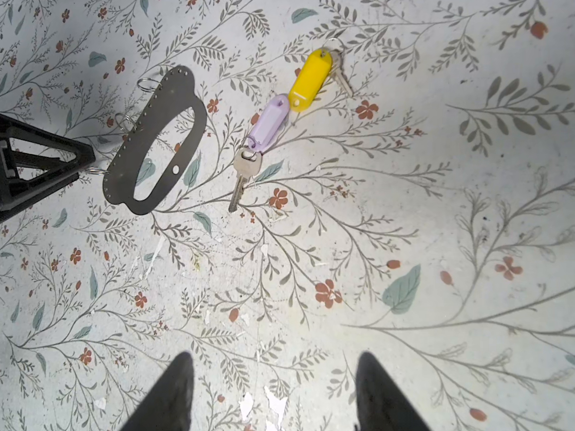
1. what's the real distance pixel (58, 15) to pixel (496, 298)
I'd say 21.7 inches.
2. what's the real distance pixel (177, 112) to pixel (465, 391)
I'd say 11.9 inches.
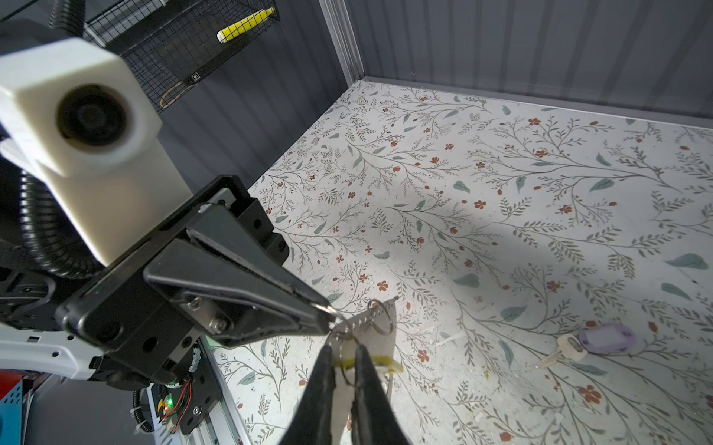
3. what's the real distance pixel (139, 307) to pixel (176, 27)
I'd say 23.2 inches.
4. what's the real distance pixel (364, 82) to pixel (437, 73)
I'd say 8.4 inches.
